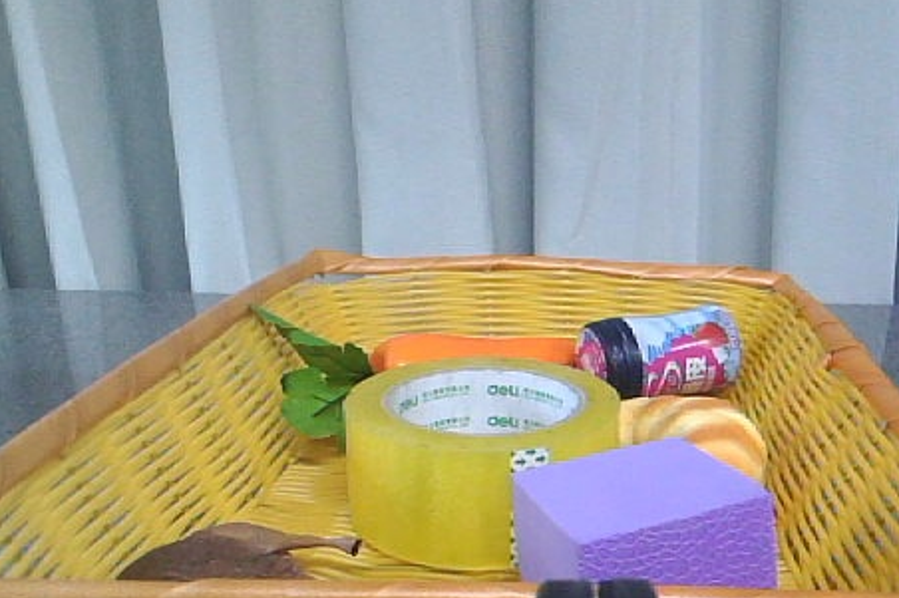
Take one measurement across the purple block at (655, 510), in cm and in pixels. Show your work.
Real size ≈ 7.5 cm
Opposite edges: (515, 506), (775, 515)
Size in pixels = √((775 - 515)² + (515 - 506)²) = 260 px
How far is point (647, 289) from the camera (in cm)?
57.0
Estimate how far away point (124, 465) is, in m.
0.324
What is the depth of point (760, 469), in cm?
39.1
